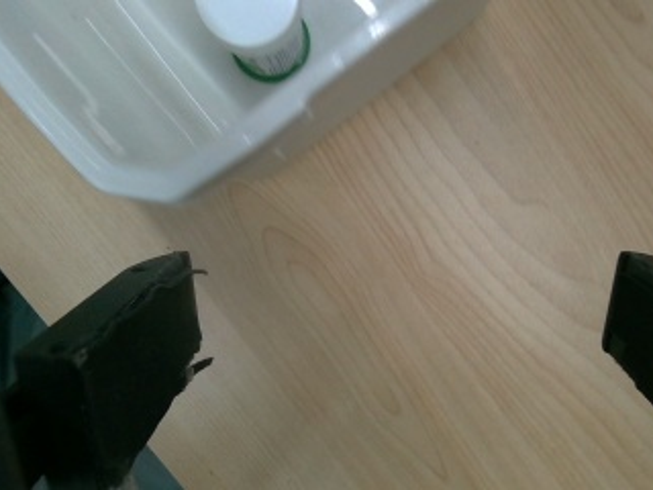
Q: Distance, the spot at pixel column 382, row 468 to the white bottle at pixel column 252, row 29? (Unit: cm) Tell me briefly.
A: roughly 23.1 cm
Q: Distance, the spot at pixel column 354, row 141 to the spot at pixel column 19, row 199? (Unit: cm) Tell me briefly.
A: roughly 18.0 cm
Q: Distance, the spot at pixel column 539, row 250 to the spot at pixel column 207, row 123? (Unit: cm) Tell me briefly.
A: roughly 18.8 cm
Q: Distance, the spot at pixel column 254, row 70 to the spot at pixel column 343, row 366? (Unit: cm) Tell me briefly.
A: roughly 15.9 cm
